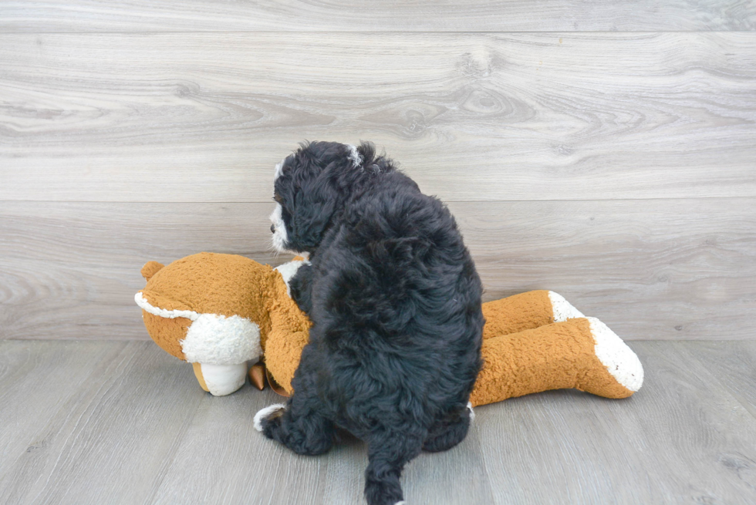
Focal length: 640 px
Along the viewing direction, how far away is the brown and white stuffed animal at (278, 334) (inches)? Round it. About 27 inches.
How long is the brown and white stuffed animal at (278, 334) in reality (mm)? About 550 millimetres.
